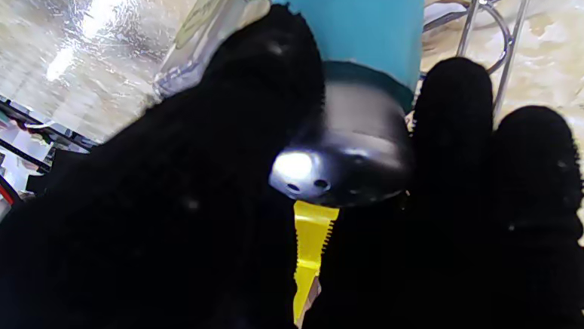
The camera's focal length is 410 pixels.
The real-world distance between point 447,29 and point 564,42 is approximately 0.05 m.
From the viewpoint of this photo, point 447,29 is 0.21 m away.
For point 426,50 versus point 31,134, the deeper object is point 31,134.
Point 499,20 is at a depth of 0.19 m.
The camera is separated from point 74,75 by 0.51 m.
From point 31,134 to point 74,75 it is 0.90 m.
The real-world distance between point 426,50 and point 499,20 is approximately 0.05 m.
